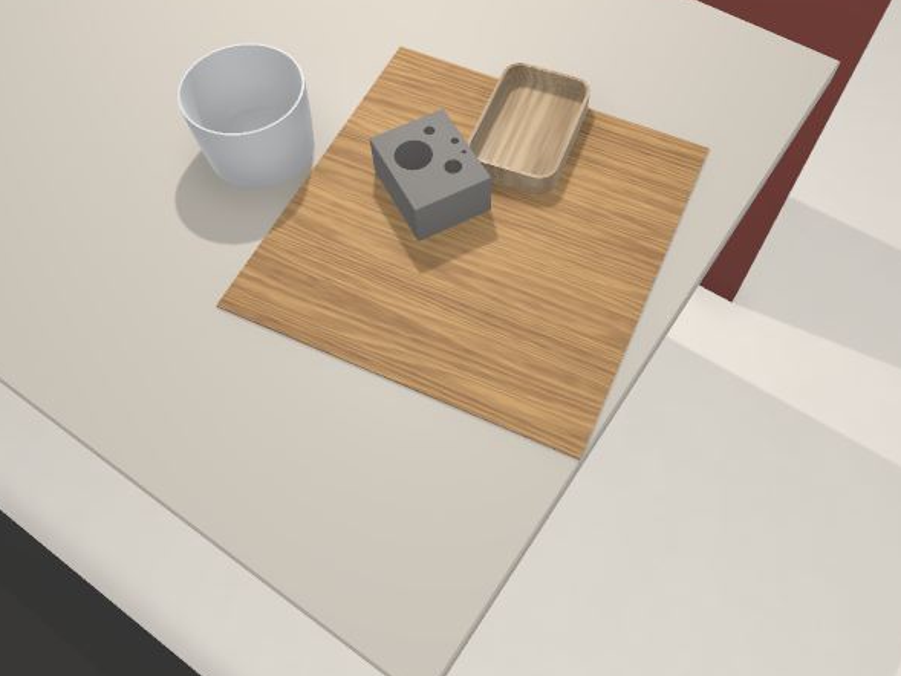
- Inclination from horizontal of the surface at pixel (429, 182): 0°
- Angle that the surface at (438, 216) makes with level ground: 90°
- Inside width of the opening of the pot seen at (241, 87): 11.2 centimetres
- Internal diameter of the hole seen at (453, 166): 1.7 centimetres
